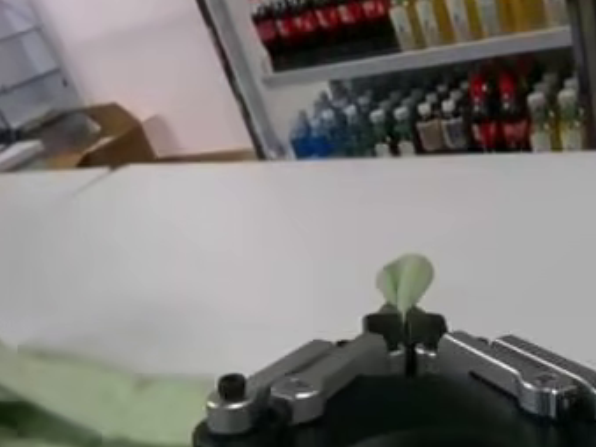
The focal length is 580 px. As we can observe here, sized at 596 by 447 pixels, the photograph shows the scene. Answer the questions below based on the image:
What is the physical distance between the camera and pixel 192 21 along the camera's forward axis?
254.7 cm

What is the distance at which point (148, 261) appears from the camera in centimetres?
66.1

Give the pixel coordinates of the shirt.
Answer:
(34,412)

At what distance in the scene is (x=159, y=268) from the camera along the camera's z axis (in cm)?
63.3

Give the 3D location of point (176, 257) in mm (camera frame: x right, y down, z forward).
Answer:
(-125, 35, 643)

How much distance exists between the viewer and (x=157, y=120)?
3069 mm

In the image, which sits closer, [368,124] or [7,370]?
[7,370]

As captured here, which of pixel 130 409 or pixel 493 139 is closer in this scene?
pixel 130 409

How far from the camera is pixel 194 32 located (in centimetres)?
257.3

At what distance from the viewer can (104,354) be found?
1.729ft

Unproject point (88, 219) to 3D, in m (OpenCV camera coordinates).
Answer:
(-0.285, -0.008, 0.862)

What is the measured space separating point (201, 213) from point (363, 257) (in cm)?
28.3

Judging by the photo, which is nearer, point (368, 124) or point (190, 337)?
point (190, 337)

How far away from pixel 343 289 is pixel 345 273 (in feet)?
0.073

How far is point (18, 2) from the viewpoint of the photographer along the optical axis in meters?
3.168

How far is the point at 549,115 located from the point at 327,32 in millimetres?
596

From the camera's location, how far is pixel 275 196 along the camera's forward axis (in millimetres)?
687

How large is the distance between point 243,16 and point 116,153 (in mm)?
1105
